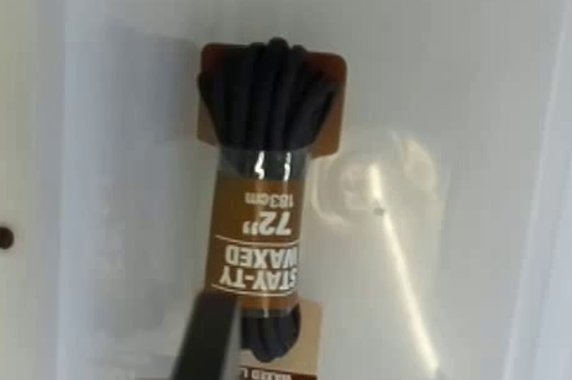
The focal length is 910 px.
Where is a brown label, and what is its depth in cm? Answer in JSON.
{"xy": [250, 268], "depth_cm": 28.9}
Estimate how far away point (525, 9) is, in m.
0.304
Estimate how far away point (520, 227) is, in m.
0.326
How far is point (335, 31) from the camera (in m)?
0.307
